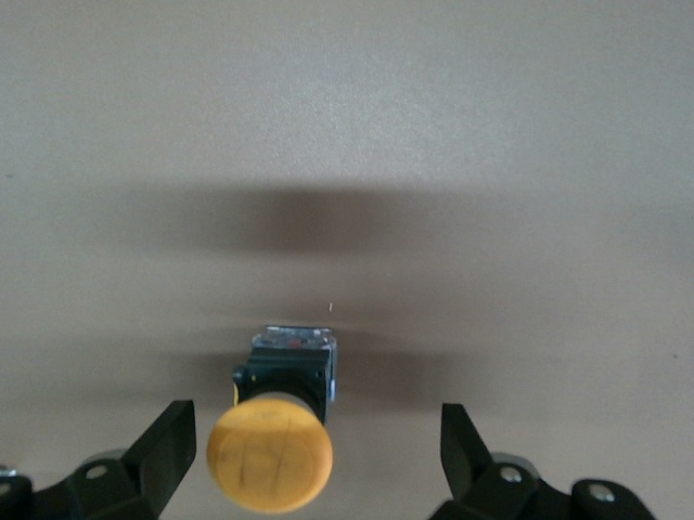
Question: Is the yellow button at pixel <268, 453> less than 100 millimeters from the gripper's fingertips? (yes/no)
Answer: Yes.

